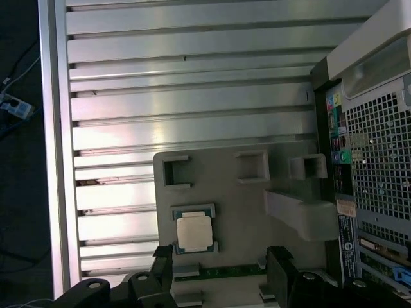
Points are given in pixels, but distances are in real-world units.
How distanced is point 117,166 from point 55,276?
0.537 feet

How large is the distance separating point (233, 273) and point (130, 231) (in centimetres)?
14.3

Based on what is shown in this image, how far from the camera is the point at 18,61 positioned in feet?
3.81

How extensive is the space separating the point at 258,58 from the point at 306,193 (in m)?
0.19

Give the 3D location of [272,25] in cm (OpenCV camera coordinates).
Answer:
(9.3, -18.3, 35.0)

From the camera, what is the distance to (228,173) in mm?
333

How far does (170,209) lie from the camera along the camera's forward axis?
0.32m

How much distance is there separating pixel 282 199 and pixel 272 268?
0.14m

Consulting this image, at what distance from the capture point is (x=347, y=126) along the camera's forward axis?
28.8cm

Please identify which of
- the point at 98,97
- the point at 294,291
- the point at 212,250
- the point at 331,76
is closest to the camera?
the point at 294,291

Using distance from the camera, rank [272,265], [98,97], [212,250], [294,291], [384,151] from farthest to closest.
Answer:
[98,97] > [212,250] > [384,151] > [272,265] > [294,291]

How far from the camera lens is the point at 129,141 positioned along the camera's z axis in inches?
13.31

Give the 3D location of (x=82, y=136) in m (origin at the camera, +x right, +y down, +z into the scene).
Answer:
(-0.164, -0.027, 0.337)

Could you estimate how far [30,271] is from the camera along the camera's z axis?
110.9 cm

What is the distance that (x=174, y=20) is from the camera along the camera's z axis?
1.133ft

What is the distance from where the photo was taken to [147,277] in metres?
0.10

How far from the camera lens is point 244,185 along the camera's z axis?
333 mm

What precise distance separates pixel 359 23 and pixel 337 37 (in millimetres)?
39

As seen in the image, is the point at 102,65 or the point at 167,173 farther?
the point at 102,65

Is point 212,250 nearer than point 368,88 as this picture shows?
No

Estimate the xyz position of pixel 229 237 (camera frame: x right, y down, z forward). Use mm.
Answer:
(31, 104, 330)

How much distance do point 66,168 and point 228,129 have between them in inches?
8.71

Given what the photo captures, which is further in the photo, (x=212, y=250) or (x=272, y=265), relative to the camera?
(x=212, y=250)
